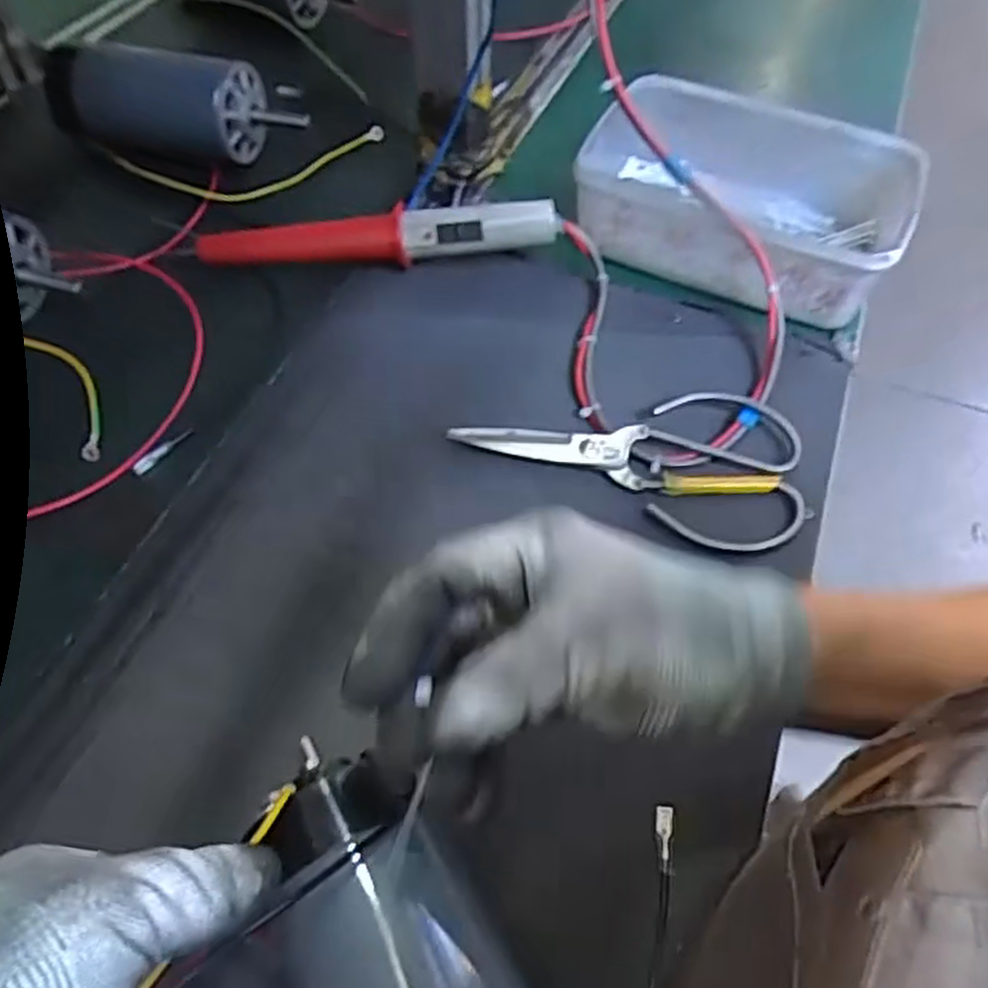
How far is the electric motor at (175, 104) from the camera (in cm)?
64.2
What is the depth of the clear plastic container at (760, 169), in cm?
56.4
